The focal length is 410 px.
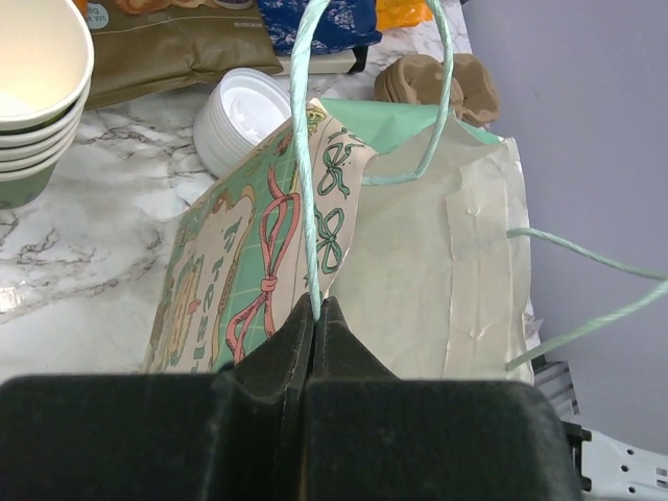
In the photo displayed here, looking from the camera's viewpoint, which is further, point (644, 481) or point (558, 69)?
point (558, 69)

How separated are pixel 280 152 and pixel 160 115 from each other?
0.25 m

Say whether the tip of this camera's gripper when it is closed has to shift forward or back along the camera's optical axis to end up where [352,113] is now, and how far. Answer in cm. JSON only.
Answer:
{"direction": "forward", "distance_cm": 6.6}

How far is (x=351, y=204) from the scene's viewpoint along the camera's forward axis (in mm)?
157

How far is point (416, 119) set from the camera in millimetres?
218

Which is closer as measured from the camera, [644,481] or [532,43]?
[644,481]

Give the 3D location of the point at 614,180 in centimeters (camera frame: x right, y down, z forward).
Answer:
(44.6, -12.1, 65.0)

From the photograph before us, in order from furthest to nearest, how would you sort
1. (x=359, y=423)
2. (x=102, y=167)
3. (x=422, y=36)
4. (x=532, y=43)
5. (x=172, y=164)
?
(x=532, y=43)
(x=422, y=36)
(x=172, y=164)
(x=102, y=167)
(x=359, y=423)

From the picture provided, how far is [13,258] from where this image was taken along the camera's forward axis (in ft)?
0.98

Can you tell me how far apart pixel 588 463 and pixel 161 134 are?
0.53 meters

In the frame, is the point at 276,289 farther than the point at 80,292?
No

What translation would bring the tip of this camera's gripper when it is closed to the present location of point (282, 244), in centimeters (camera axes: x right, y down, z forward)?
(-1.7, -2.3, 2.3)

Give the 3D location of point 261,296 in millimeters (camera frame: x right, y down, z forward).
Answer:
(-31, 17, 169)

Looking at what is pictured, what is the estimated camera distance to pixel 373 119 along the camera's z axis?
216mm

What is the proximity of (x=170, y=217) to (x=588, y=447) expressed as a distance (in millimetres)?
471

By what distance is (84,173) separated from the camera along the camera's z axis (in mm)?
339

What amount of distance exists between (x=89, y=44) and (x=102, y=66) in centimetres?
15.7

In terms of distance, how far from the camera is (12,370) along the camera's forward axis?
0.28 meters

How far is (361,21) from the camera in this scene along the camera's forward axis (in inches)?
18.31

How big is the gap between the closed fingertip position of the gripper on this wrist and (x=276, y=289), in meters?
0.02

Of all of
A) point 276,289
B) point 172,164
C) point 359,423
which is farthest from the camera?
point 172,164

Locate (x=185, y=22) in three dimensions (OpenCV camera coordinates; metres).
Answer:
(-0.134, -0.206, 0.358)

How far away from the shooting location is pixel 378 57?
609mm

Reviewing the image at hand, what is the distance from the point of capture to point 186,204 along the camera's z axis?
38.6cm

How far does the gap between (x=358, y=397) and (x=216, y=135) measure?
1.203 ft

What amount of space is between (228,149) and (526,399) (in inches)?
14.47

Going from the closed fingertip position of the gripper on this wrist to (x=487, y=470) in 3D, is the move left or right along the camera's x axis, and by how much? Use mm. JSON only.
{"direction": "right", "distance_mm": 17}
